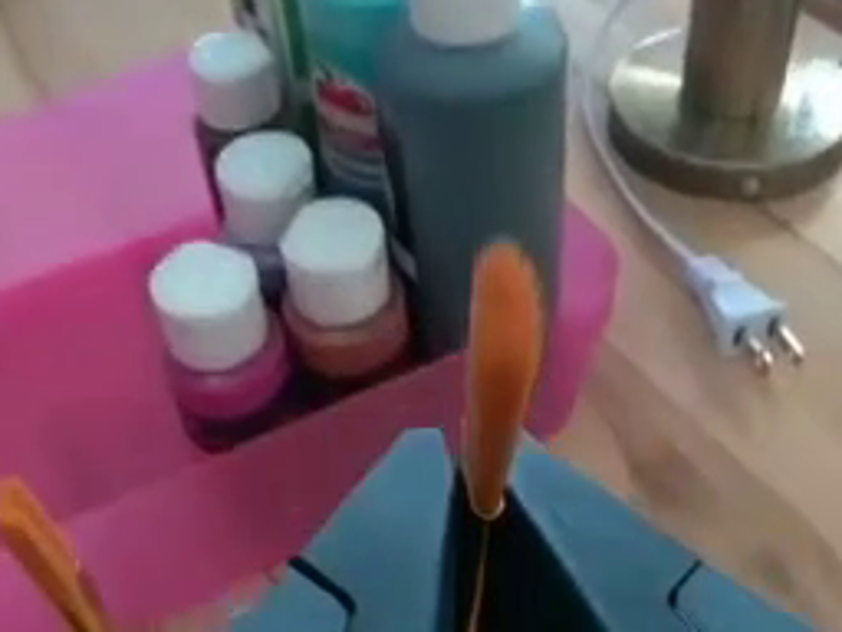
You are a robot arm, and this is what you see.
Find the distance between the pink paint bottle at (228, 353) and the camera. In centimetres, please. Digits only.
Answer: 27
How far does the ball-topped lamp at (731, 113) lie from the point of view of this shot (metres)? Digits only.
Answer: 0.42
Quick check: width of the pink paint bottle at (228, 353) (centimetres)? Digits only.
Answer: 3
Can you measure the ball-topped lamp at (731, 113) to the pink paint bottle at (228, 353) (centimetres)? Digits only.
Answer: 25
